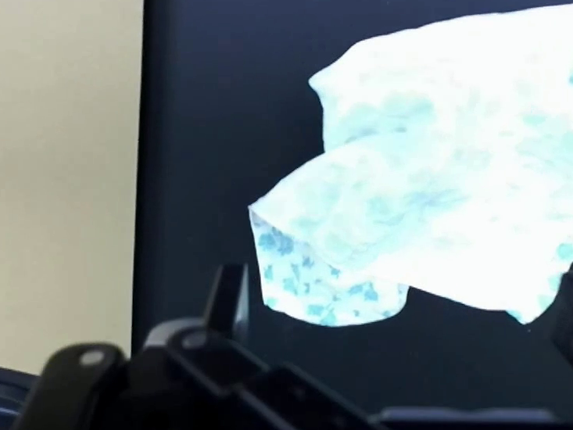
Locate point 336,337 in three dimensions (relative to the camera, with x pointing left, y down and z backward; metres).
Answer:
(-0.037, 0.090, -0.420)

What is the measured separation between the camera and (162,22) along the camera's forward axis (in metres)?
0.34

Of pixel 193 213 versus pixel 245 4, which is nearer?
pixel 245 4

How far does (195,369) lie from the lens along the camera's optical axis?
0.349 ft

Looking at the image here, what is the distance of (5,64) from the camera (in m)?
0.36

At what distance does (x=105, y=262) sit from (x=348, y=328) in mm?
182

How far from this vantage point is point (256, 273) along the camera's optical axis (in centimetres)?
40.4

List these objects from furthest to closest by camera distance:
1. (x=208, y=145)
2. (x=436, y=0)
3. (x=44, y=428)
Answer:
(x=208, y=145)
(x=436, y=0)
(x=44, y=428)

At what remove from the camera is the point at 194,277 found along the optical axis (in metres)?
0.41

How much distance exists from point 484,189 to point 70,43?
0.873 ft

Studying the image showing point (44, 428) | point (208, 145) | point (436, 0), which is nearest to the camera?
point (44, 428)

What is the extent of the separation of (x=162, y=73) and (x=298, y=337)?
209 millimetres

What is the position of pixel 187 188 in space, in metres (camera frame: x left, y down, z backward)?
(0.066, -0.018, -0.383)

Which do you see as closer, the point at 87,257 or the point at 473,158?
the point at 473,158

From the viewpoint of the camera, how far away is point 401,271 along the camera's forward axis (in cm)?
37.9

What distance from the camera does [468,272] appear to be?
0.38 meters

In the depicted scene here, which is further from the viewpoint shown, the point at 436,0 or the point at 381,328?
the point at 381,328

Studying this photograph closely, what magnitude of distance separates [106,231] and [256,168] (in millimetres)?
118

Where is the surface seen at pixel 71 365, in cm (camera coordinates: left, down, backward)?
(3.9, 2.7, -10.5)

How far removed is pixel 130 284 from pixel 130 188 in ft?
0.25

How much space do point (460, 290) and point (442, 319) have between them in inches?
1.29

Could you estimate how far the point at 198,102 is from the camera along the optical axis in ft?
1.17

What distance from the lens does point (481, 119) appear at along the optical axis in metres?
0.33
